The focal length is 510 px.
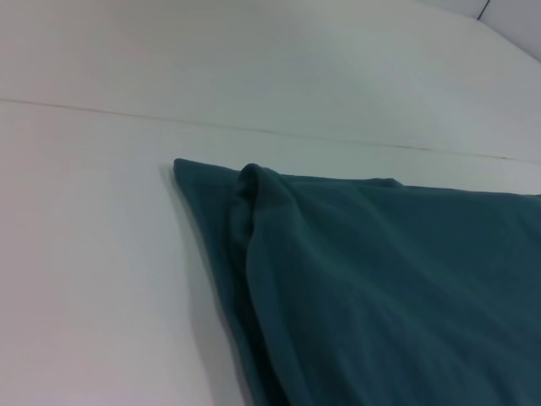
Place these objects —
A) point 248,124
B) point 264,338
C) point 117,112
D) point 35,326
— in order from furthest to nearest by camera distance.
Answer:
point 248,124
point 117,112
point 264,338
point 35,326

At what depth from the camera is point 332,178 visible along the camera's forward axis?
409 mm

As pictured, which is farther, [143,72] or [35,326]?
[143,72]

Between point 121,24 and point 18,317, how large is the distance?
1.174 ft

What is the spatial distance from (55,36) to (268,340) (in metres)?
0.329

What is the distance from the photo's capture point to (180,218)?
0.310m

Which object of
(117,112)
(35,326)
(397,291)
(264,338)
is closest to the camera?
(35,326)

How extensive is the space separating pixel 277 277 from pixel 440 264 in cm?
13.5

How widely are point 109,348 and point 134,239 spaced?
2.80 inches

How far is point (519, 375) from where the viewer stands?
11.43 inches

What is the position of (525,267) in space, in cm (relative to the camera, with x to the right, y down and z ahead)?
(19.3, 4.5, 38.5)

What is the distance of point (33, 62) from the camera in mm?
391

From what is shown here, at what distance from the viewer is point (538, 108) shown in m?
0.768

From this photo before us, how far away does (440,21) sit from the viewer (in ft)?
3.338

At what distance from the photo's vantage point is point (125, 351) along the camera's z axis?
228 millimetres

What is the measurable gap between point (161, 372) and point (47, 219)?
10.6 centimetres

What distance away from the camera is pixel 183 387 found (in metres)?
0.224

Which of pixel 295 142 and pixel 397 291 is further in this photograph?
pixel 295 142

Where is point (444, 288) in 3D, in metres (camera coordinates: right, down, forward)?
(0.114, 0.052, 0.329)

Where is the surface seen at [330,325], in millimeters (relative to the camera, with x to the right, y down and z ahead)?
(33, 60, 261)

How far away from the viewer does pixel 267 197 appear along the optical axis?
1.008 feet

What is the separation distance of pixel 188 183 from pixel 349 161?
0.164 m

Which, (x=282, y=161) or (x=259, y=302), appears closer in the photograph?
(x=259, y=302)
